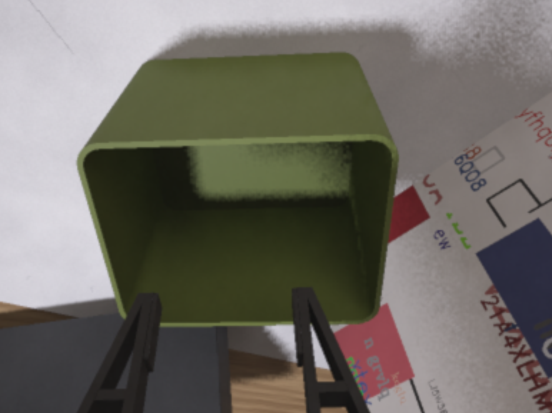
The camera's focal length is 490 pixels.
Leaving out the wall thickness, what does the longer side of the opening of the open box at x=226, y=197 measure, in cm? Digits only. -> 8.3
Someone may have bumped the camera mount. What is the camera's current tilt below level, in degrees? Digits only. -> 57
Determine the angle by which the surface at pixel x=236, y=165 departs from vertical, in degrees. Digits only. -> 90
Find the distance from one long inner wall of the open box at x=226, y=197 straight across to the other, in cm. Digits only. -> 6.6
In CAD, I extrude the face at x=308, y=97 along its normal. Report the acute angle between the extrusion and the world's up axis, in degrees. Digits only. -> 90
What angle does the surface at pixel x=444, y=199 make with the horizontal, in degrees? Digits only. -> 78
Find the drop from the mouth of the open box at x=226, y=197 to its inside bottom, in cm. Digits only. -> 6.9
